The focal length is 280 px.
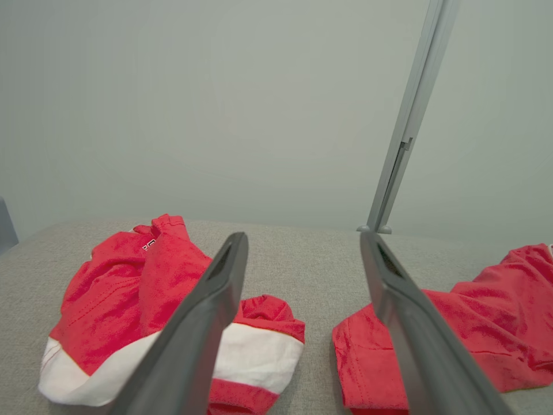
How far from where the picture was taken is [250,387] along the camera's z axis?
0.169m

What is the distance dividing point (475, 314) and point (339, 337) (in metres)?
0.125

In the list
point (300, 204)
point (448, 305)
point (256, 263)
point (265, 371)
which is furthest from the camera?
point (300, 204)

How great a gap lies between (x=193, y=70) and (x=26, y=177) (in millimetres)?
471

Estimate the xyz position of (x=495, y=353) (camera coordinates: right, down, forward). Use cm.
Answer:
(18.7, 12.6, 22.4)

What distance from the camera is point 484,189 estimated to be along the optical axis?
0.733 metres

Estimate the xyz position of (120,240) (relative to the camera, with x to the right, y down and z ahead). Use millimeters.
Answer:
(-156, 32, 302)

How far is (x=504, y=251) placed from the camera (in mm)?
483

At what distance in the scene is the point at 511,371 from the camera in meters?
0.218

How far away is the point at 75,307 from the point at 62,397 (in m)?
0.068

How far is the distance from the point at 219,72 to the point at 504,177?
0.781 meters

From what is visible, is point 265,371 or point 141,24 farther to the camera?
point 141,24

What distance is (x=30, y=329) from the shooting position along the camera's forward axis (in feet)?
0.859

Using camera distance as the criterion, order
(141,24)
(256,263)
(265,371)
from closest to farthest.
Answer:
(265,371)
(256,263)
(141,24)

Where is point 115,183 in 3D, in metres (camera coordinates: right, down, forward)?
(-0.378, -0.057, 0.708)

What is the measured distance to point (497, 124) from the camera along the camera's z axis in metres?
0.650

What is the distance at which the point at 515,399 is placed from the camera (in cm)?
21.7

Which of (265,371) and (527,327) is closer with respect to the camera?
(265,371)

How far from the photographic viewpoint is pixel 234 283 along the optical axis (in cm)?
8.7

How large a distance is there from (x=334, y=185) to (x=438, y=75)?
1.150ft

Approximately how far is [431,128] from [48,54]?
33.08 inches

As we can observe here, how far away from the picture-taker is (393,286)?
73 mm

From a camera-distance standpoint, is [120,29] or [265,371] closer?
[265,371]
